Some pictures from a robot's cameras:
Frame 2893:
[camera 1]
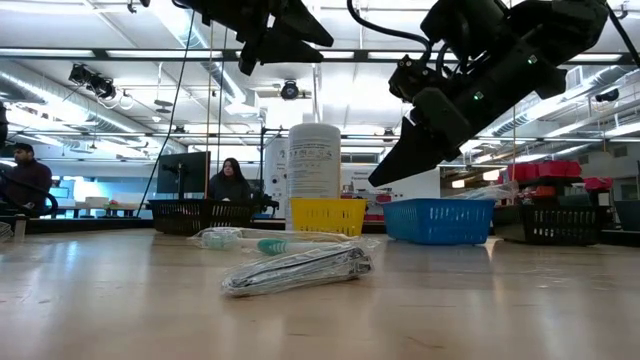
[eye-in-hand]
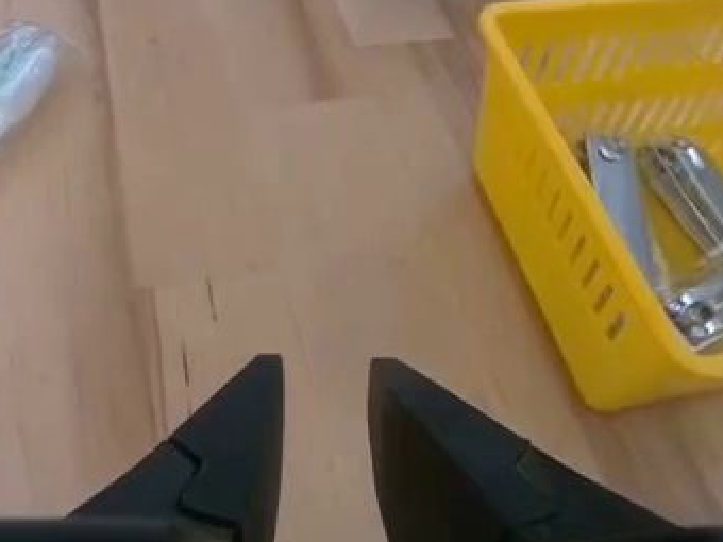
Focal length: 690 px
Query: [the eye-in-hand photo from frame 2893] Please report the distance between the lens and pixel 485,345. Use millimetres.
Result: about 204 mm
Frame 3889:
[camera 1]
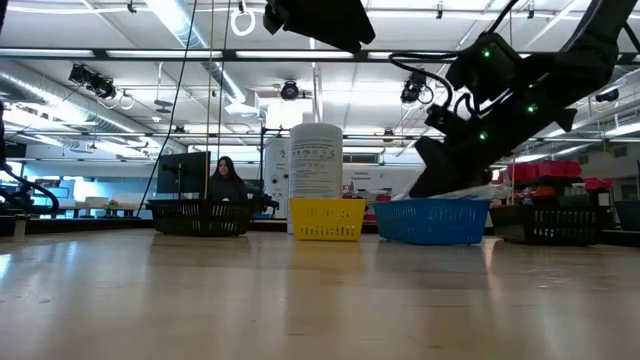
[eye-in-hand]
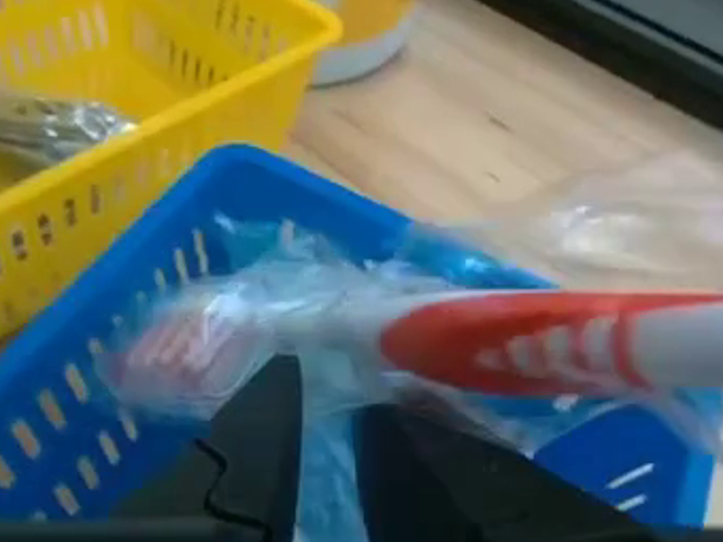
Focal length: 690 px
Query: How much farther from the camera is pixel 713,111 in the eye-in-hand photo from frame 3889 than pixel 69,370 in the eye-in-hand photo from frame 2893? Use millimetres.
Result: 108 mm
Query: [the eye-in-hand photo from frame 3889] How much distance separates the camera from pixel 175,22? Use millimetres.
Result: about 234 mm
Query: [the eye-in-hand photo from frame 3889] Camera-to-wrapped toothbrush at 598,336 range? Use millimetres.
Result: about 72 mm
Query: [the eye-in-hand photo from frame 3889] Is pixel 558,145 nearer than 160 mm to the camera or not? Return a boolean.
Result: false
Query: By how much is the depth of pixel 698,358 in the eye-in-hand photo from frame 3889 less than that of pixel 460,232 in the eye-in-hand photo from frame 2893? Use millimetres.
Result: 158 mm
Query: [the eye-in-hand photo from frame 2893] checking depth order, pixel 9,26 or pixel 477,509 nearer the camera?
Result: pixel 477,509
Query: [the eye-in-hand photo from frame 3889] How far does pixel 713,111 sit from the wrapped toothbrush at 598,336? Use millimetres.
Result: about 250 mm
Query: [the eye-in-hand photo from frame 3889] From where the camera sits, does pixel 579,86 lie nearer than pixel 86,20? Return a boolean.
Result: false
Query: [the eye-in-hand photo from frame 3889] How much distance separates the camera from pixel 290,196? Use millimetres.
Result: about 147 mm
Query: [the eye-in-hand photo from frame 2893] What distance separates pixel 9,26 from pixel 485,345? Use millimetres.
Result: about 204 mm
